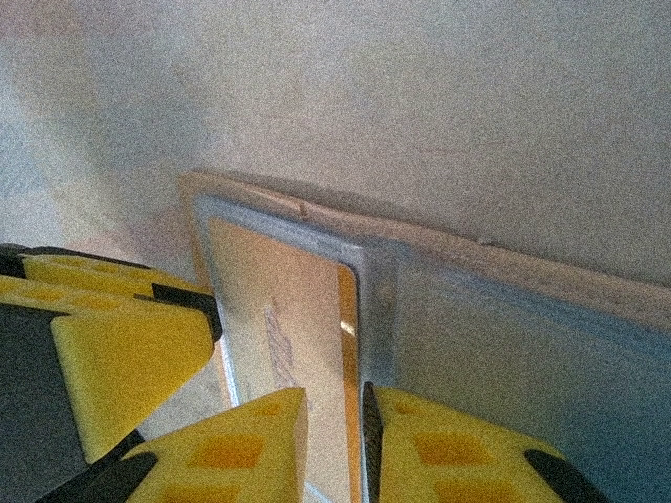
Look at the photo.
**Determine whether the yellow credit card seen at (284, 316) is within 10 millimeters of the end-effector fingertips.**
no

